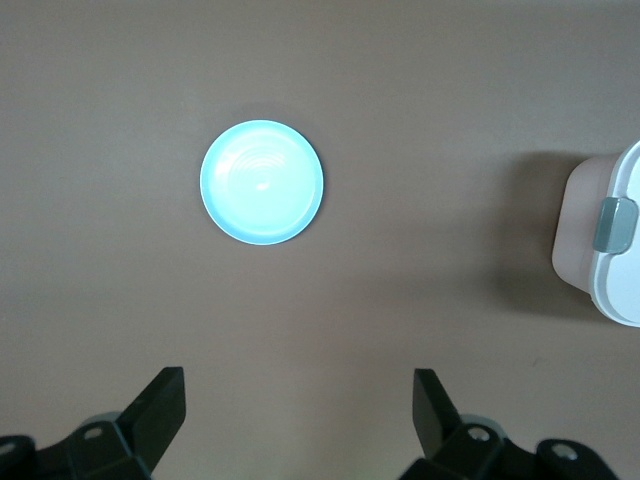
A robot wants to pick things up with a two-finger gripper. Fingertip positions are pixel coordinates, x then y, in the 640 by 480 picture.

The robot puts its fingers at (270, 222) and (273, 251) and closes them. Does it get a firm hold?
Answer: Yes

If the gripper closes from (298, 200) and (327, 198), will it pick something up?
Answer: Yes

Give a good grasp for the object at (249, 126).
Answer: [[293, 181], [333, 182]]

